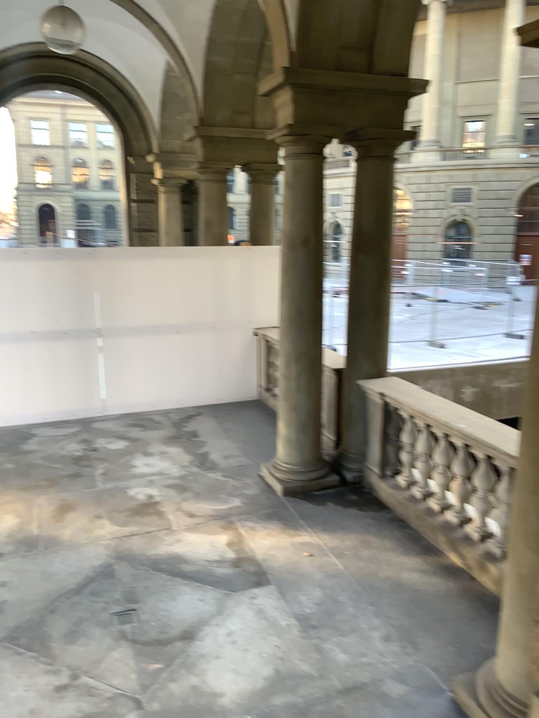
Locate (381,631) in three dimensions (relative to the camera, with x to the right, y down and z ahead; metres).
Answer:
(0.67, 1.65, 3.52)

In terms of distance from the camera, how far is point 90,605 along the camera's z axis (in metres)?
3.76

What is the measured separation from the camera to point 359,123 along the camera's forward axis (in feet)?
16.2

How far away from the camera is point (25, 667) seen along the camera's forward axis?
3217mm

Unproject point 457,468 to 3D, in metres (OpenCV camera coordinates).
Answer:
(1.35, 0.84, 4.28)

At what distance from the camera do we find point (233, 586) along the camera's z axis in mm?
3961

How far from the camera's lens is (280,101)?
16.0 feet

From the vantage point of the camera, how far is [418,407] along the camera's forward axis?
4.72 m

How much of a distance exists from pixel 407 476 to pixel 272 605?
5.62 feet

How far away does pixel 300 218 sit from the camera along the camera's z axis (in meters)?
4.99

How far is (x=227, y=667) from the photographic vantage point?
3.23 meters

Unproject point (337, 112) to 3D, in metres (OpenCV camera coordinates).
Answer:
(0.56, -1.94, 4.86)

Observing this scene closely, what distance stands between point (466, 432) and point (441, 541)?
0.87 meters

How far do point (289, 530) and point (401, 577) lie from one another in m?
0.98

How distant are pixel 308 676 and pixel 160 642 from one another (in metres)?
0.88

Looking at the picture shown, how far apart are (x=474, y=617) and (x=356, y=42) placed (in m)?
4.25

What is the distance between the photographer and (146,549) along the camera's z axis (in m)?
4.38
